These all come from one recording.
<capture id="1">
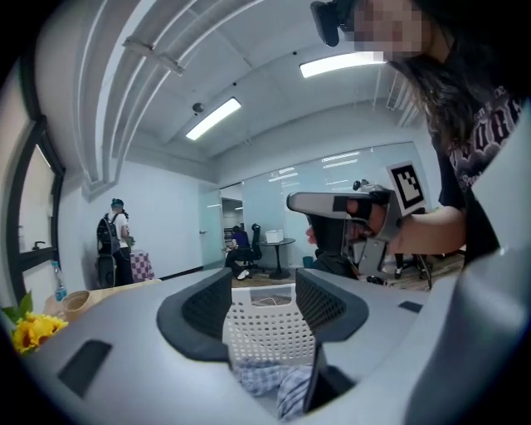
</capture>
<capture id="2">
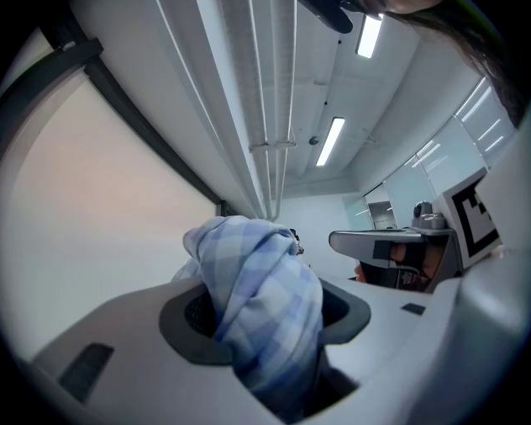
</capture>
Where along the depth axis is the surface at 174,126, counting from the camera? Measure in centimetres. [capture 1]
Roughly 201 cm from the viewpoint.
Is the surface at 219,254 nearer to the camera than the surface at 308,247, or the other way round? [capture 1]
Pretty sure it's the surface at 308,247.
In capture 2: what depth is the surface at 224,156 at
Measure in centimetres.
It's about 93 cm away.
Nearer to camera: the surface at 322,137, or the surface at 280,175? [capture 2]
That would be the surface at 280,175.
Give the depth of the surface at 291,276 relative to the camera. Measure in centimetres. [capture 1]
Approximately 230 cm.
